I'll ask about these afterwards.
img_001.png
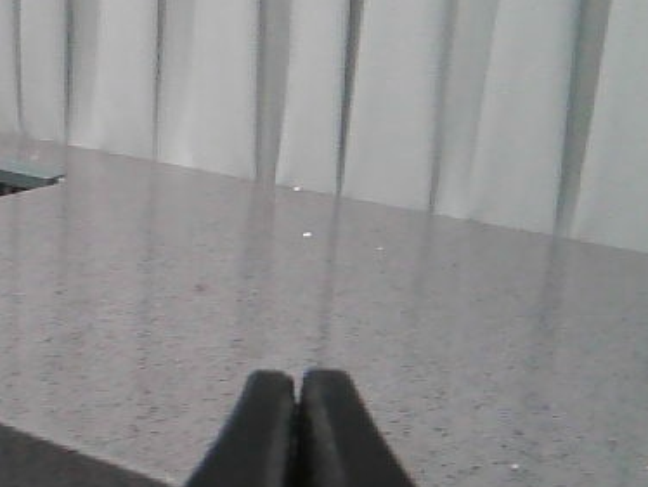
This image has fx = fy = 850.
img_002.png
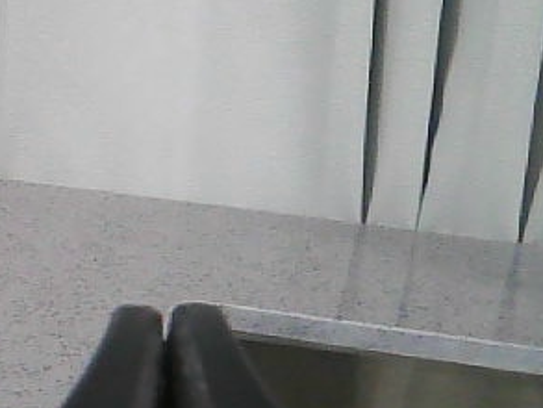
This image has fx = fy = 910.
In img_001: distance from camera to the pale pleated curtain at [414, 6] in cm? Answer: 93.9
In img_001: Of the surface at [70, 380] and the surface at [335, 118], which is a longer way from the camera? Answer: surface at [335, 118]
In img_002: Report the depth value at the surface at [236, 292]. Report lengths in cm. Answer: 52.5
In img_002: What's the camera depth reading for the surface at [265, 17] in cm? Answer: 61.7
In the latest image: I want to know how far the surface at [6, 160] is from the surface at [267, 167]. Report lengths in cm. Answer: 19.4
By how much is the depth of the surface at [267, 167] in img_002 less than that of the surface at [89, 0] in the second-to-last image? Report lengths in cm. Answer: 45.0
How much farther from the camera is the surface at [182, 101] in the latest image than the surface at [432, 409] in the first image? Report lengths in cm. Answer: 14.9
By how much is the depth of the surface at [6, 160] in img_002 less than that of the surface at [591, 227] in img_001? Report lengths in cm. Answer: 23.8
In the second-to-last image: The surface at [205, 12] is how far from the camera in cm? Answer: 104.5
